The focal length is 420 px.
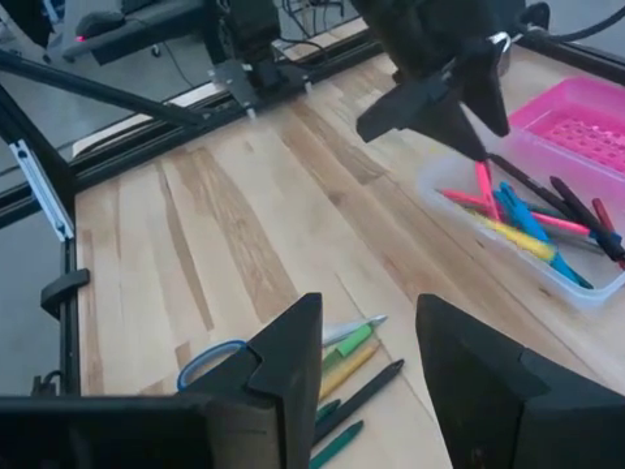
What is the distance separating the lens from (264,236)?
0.505 m

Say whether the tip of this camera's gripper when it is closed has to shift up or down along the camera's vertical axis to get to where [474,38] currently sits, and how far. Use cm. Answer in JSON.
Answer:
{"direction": "up", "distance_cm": 17.1}

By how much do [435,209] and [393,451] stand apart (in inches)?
10.09

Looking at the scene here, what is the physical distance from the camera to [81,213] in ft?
2.106

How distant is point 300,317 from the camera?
90 mm

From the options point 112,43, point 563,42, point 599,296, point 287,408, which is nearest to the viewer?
point 287,408

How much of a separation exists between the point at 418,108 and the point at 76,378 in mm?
416

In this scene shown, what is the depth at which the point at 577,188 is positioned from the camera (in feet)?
1.383

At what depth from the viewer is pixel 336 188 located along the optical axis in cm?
53.2

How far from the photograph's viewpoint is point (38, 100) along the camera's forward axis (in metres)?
3.021

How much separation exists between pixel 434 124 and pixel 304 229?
0.667ft

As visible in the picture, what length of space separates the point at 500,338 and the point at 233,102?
71.4 centimetres

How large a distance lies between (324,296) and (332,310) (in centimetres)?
2.0

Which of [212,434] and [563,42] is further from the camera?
[563,42]

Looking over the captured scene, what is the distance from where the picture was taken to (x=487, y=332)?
0.080m

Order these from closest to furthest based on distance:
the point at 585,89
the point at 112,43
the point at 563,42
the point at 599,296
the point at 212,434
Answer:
1. the point at 212,434
2. the point at 599,296
3. the point at 585,89
4. the point at 563,42
5. the point at 112,43

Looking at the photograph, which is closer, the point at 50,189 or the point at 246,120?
the point at 50,189

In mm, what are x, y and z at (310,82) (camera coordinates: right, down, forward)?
(-2, -259, 726)

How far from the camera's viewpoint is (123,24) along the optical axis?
1.047m

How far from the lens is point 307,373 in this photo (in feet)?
0.259

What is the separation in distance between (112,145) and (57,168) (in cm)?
10.2

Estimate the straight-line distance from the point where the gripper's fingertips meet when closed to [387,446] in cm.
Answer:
25.4

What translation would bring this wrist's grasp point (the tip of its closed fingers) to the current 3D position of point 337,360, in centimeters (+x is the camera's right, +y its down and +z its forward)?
(0.7, 9.2, 26.4)

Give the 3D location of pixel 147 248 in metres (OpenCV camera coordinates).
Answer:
(-0.209, 0.017, 0.547)

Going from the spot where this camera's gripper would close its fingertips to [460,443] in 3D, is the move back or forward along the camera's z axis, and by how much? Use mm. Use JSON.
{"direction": "back", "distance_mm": 30}

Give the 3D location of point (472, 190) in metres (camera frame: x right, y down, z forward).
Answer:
(0.177, -0.048, 0.462)

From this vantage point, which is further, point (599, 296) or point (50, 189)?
point (50, 189)
